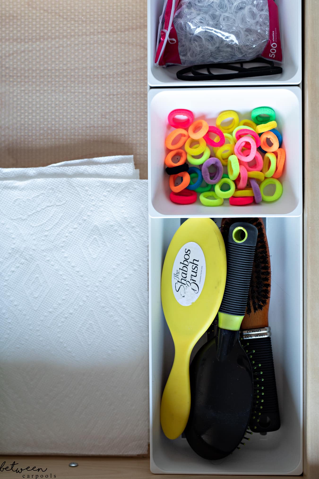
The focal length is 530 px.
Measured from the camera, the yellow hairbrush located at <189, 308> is 53.4 cm away.
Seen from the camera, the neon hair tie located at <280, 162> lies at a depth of 53.7 cm.
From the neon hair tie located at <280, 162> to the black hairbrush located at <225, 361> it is 20.8 cm.
